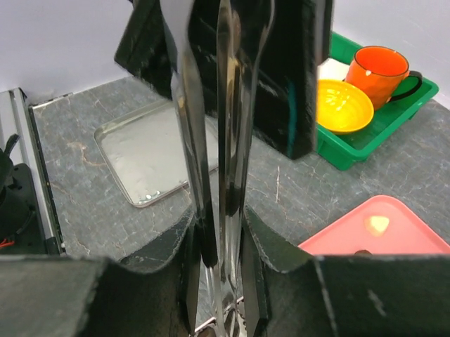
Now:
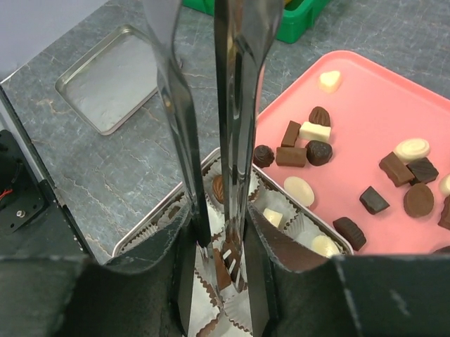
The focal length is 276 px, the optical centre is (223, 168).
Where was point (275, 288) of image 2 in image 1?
on the gripper
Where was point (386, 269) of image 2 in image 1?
on the gripper
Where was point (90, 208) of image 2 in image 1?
hidden
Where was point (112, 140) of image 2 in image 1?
[142, 214]
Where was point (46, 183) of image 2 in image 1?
[54, 242]
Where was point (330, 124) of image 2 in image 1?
hidden
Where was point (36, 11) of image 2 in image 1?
[95, 52]
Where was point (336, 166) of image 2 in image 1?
hidden
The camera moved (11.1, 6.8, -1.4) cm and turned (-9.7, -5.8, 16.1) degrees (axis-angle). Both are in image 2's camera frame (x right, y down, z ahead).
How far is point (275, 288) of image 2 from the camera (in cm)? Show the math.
Same point in image 1: it moves with the camera, so can't triangulate
Depth ≈ 6.1 cm
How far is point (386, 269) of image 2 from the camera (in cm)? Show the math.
Same point in image 1: it moves with the camera, so can't triangulate
Depth ≈ 3.3 cm
